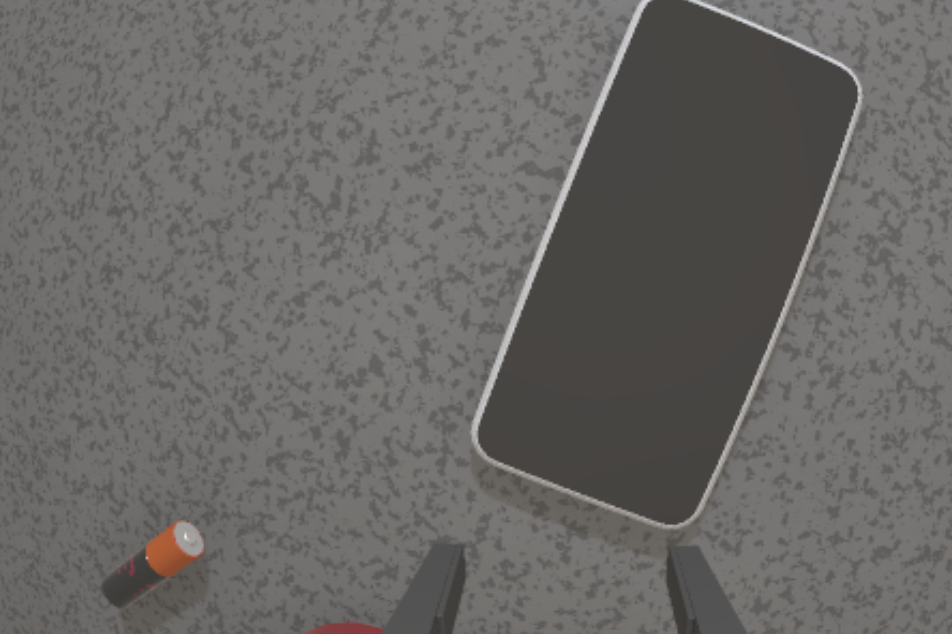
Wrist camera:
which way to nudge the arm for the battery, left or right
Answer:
left
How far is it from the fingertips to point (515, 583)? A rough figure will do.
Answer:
around 41 mm
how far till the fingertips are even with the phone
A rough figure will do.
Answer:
around 30 mm
